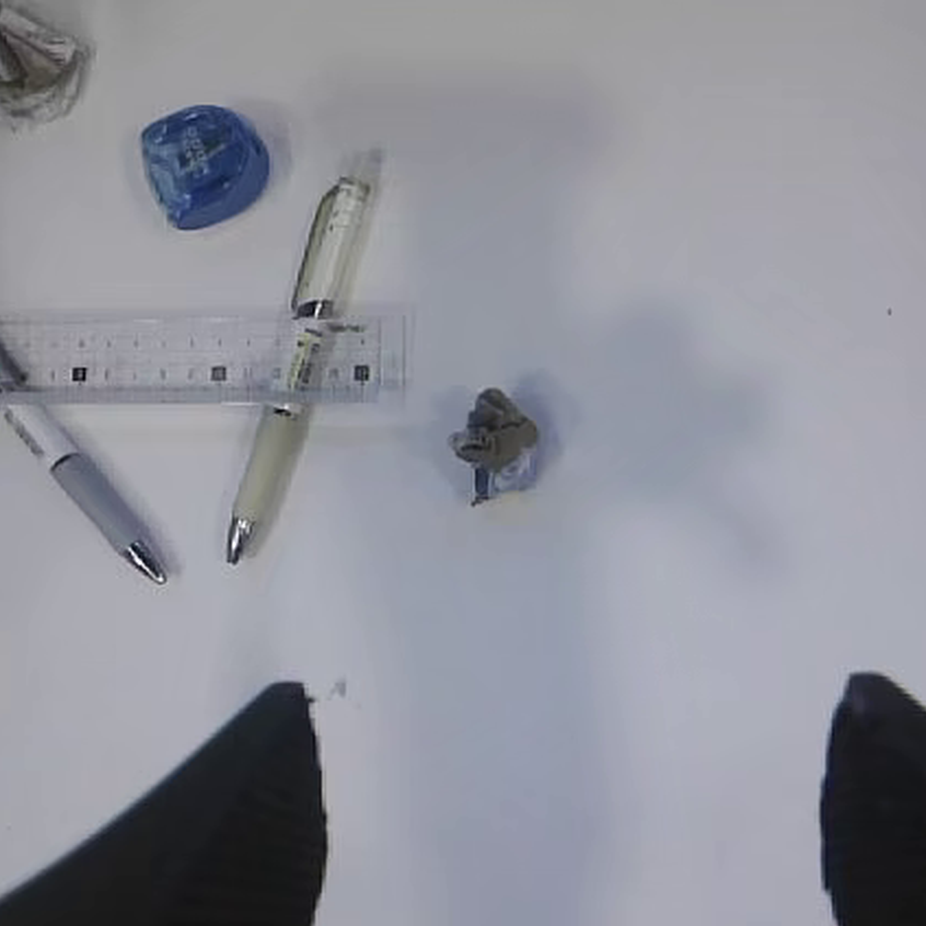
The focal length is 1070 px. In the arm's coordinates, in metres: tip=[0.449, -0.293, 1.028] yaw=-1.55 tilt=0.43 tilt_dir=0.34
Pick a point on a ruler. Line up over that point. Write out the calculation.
Ruler: pixel (82, 360)
Where the gripper would land: (653, 544)
Gap right in the image ≈ -0.202 m
Gap up in the image ≈ 0.063 m
Image right, in the arm's axes = (cos(yaw), sin(yaw)) = (cos(-1.55), sin(-1.55)) = (0.021, -1.000)
Image up, in the arm's axes = (-sin(yaw), cos(yaw)) = (1.000, 0.021)
Move = gap right * image right + gap up * image up = -0.202 * (0.021, -1.000) + 0.063 * (1.000, 0.021) = (0.059, 0.203) m
New position = tip + move = (0.449, -0.293) + (0.059, 0.203) = (0.508, -0.090) m
Length of the move = sqrt(0.059^2 + 0.203^2) = 0.211 m
Lined up already (within 0.02 m)? 0.211 >= 0.02, so no
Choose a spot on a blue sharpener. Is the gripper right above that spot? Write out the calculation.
Blue sharpener: pixel (204, 154)
Where the gripper would land: (653, 544)
Gap right in the image ≈ -0.153 m
Gap up in the image ≈ 0.133 m
Image right, in the arm's axes = (cos(yaw), sin(yaw)) = (cos(-1.55), sin(-1.55)) = (0.021, -1.000)
Image up, in the arm's axes = (-sin(yaw), cos(yaw)) = (1.000, 0.021)
Move = gap right * image right + gap up * image up = -0.153 * (0.021, -1.000) + 0.133 * (1.000, 0.021) = (0.130, 0.156) m
New position = tip + move = (0.449, -0.293) + (0.130, 0.156) = (0.579, -0.137) m
Length of the move = sqrt(0.130^2 + 0.156^2) = 0.203 m
Lined up (within 0.02 m)? 0.203 >= 0.02, so no
